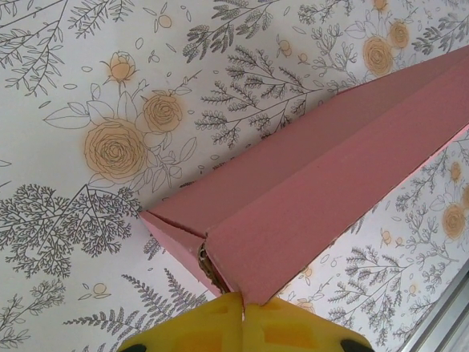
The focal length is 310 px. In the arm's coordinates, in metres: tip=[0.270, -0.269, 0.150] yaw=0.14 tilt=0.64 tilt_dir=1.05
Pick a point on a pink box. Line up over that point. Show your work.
Pink box: at (322, 168)
Where the gripper would land: (160, 251)
Gap right in the image ≈ 0.034 m
Gap up in the image ≈ 0.043 m
Image right, in the arm's axes = (cos(yaw), sin(yaw)) = (cos(0.14), sin(0.14)) = (0.990, 0.140)
Image up, in the arm's axes = (-sin(yaw), cos(yaw)) = (-0.140, 0.990)
Move = gap right × image right + gap up × image up = 0.034 × (0.990, 0.140) + 0.043 × (-0.140, 0.990) = (0.028, 0.047) m
New position = tip + move = (0.270, -0.269) + (0.028, 0.047) = (0.298, -0.222) m
Length of the move = √(0.028² + 0.047²) = 0.055 m
Lined up before moving (within 0.02 m)? 0.055 ≥ 0.02, so no
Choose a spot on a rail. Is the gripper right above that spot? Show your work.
Rail: at (450, 329)
Where the gripper would land: (160, 251)
Gap right in the image ≈ 0.321 m
Gap up in the image ≈ -0.113 m
Image right, in the arm's axes = (cos(yaw), sin(yaw)) = (cos(0.14), sin(0.14)) = (0.990, 0.140)
Image up, in the arm's axes = (-sin(yaw), cos(yaw)) = (-0.140, 0.990)
Move = gap right × image right + gap up × image up = 0.321 × (0.990, 0.140) + (-0.113) × (-0.140, 0.990) = (0.334, -0.067) m
New position = tip + move = (0.270, -0.269) + (0.334, -0.067) = (0.604, -0.336) m
Length of the move = √(0.334² + (-0.067)²) = 0.341 m
Lined up (within 0.02 m)? 0.341 ≥ 0.02, so no
